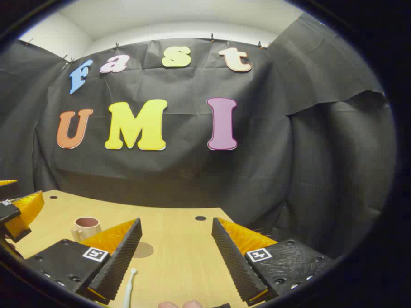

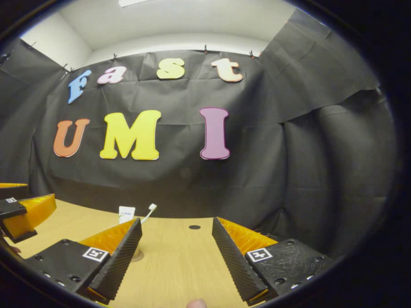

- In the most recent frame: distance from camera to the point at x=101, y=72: 88 cm
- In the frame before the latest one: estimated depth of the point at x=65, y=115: 70 cm
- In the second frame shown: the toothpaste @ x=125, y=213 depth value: 35 cm
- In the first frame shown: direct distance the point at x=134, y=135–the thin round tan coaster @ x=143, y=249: 67 cm
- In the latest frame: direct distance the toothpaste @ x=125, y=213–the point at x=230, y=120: 75 cm
